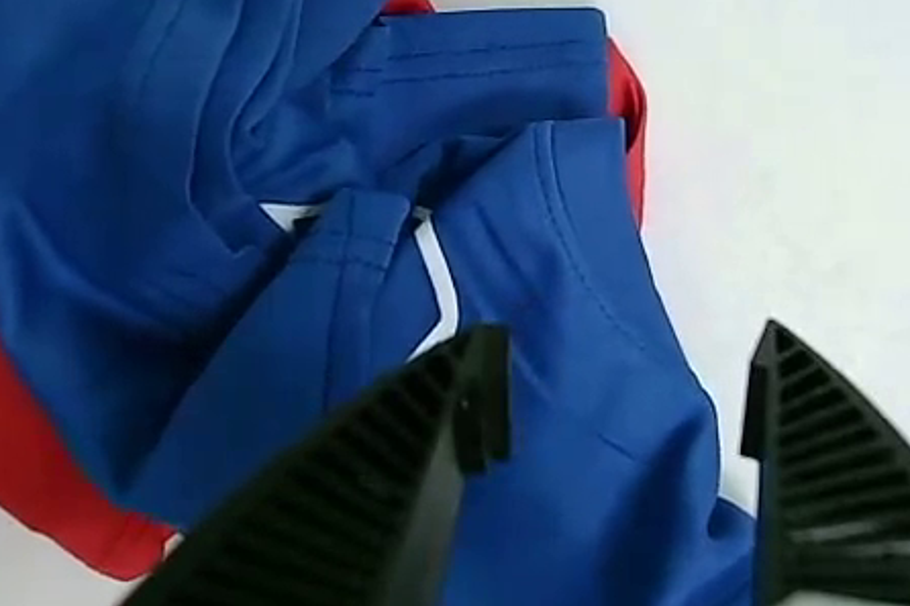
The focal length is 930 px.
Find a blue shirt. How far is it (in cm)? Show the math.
Pixel: (209, 41)
Endpoints: (17, 368), (625, 186)
Apparent span = √((625 - 17)² + (368 - 186)²) = 635 px
Physical span ≈ 13.9 cm
Depth = focal length × physical span / apparent span = 930 × 13.9 / 635 = 20.4 cm
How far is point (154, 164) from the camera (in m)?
0.189
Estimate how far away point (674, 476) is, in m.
0.223
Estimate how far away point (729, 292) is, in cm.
24.2
